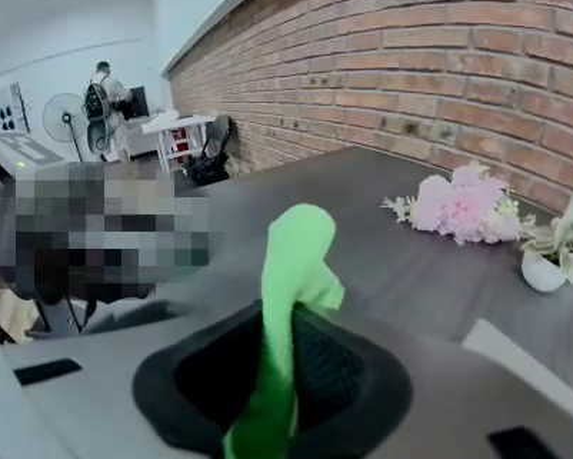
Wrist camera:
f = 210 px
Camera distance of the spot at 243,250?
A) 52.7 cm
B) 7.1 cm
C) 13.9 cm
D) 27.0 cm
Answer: D)
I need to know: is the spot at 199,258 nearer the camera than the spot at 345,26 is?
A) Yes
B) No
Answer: A)
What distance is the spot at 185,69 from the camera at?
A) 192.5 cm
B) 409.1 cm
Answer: A)
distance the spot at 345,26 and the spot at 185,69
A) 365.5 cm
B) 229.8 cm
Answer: B)
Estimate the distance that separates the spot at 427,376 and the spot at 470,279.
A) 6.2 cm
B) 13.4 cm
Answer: B)
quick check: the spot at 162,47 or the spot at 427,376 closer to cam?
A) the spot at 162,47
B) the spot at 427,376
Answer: B)
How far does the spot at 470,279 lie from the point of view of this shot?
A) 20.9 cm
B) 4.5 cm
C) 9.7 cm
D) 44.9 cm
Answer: A)
